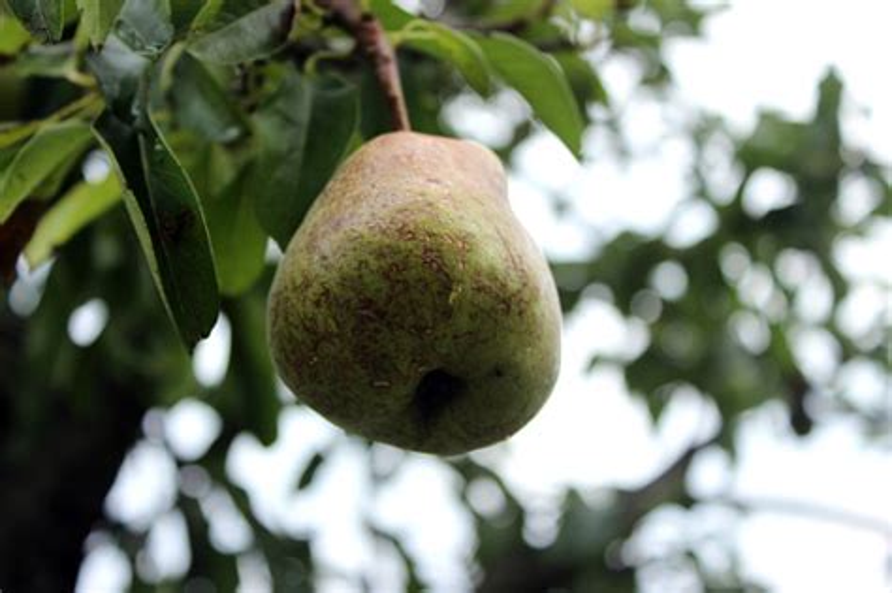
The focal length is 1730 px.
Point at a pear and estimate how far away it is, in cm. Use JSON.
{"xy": [418, 302], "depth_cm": 41.5}
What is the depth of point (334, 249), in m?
0.424
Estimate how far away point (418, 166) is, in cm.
45.1
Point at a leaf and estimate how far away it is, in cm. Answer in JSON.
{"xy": [166, 223], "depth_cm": 43.7}
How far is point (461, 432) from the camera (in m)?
0.446
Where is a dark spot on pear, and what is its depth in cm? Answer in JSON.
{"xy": [437, 394], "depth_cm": 43.9}
